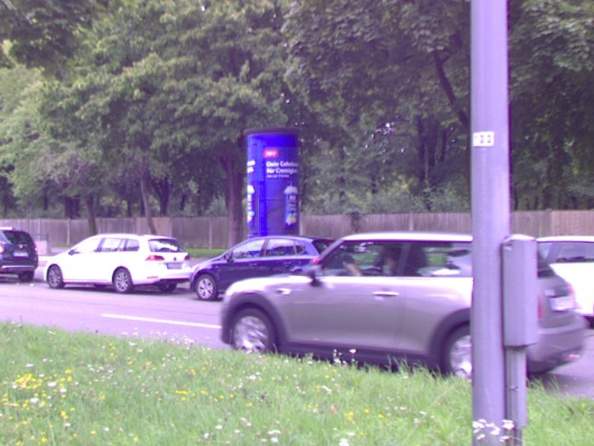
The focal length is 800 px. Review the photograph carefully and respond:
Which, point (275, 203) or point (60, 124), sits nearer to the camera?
point (275, 203)

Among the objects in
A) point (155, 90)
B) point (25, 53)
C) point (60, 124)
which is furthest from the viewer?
point (60, 124)

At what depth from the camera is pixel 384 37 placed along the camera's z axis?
48.5 feet

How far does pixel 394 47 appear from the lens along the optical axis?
17869 millimetres

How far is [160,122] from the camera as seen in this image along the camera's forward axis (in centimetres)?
2495

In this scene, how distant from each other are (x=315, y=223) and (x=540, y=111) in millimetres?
20651

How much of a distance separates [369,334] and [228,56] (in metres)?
18.9

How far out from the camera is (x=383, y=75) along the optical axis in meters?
18.0

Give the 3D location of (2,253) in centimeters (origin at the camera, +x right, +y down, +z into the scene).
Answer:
(-867, 87, 2268)

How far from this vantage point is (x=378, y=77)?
17443 mm

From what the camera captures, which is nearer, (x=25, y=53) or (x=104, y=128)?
(x=25, y=53)

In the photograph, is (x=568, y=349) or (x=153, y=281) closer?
(x=568, y=349)

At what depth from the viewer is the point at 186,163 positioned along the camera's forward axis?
110ft

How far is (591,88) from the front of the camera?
1948 cm

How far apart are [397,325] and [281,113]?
17.7 meters

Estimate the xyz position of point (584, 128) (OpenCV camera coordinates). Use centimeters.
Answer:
(775, -250, 2260)

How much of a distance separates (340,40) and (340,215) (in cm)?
2573

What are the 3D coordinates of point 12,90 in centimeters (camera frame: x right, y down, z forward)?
(-1648, -743, 4449)

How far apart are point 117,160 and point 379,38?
789 inches

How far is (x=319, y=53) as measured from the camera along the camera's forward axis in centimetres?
1577

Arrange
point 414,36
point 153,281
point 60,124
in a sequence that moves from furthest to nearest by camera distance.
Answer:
point 60,124 → point 153,281 → point 414,36

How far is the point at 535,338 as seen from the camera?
6.86 m

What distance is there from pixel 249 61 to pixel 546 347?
22.8 meters
